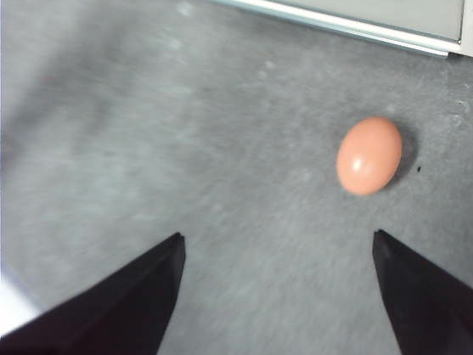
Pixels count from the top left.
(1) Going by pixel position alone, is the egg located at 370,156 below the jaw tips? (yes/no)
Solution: No.
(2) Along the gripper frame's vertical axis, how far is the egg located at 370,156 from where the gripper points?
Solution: Shift 2.7 cm down.
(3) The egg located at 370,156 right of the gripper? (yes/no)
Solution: yes
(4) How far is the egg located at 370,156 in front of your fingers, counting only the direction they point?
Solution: Close to 14.1 cm.
